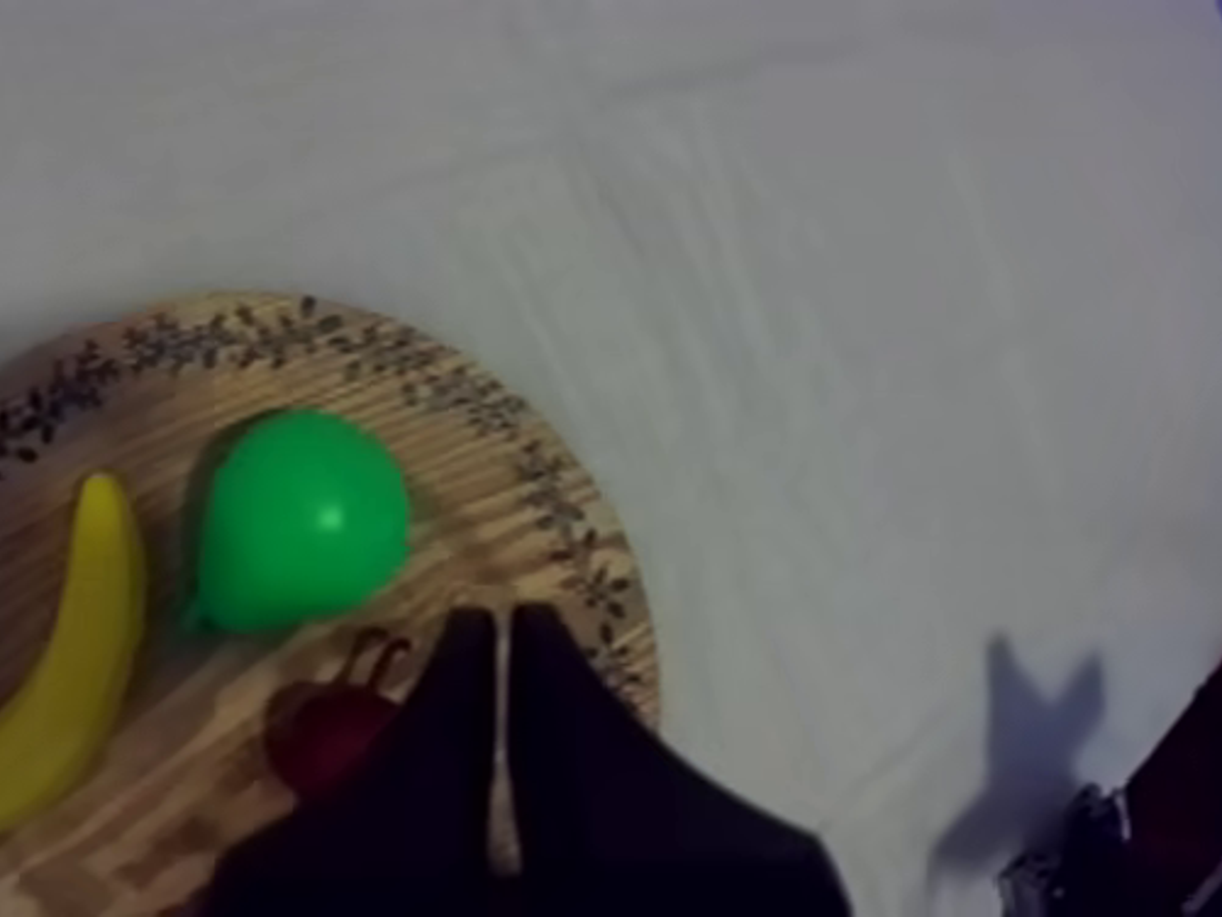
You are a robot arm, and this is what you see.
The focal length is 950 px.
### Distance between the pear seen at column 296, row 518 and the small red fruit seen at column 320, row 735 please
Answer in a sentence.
The 3D distance between the pear seen at column 296, row 518 and the small red fruit seen at column 320, row 735 comes to 0.080 metres.

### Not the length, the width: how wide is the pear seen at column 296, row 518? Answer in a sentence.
The breadth of the pear seen at column 296, row 518 is about 0.070 metres.

